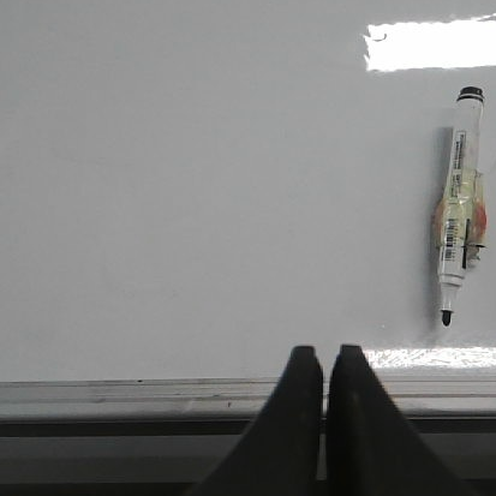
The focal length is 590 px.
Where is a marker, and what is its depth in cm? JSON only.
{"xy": [459, 220], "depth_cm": 32.2}
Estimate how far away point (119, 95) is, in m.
0.369
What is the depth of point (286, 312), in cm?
33.2
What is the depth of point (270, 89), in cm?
37.1
